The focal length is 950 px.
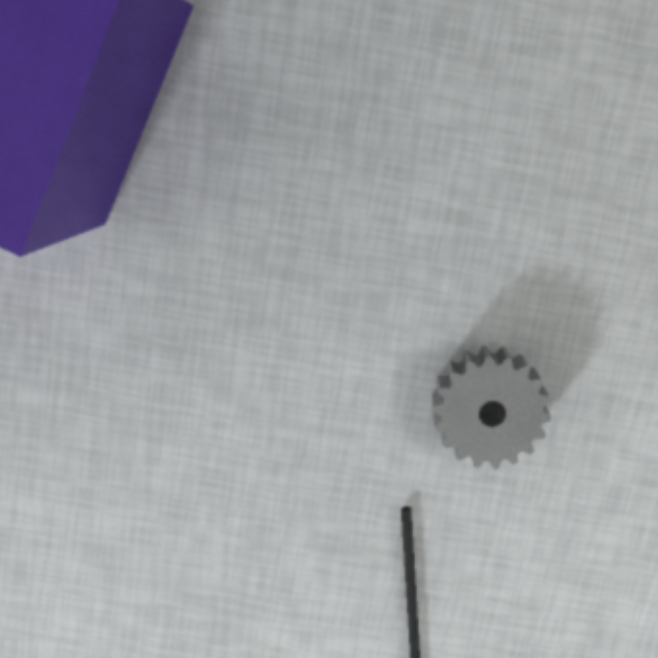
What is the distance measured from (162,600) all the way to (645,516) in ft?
0.468

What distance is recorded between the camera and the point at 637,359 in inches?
9.96

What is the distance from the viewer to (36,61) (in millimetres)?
188

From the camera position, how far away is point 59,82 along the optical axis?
0.619ft

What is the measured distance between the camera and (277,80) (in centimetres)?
24.4

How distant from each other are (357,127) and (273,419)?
82 millimetres

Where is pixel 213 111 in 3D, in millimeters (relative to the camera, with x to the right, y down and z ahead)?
(-29, -55, 246)

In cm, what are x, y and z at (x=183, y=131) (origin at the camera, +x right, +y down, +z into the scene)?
(-3.7, -5.0, 24.8)

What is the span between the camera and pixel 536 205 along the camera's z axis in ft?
0.807

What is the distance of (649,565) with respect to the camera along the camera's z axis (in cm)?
26.6

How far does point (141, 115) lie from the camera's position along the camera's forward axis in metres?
0.239

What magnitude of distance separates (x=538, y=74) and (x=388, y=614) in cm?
15.6

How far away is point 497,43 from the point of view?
0.782 feet
